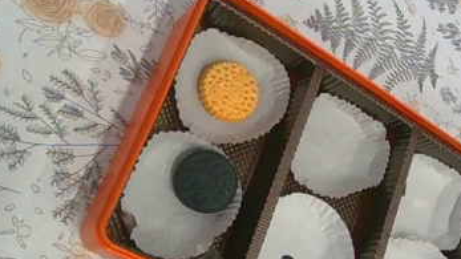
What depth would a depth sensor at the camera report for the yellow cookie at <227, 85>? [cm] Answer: about 43.7 cm
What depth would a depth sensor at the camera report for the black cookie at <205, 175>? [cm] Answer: about 41.8 cm
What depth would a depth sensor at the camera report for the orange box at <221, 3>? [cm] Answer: about 41.7 cm
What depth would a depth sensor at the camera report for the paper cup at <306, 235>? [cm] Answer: about 45.9 cm
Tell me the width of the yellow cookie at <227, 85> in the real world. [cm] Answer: about 4.8 cm
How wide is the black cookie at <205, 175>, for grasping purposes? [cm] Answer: about 4.8 cm
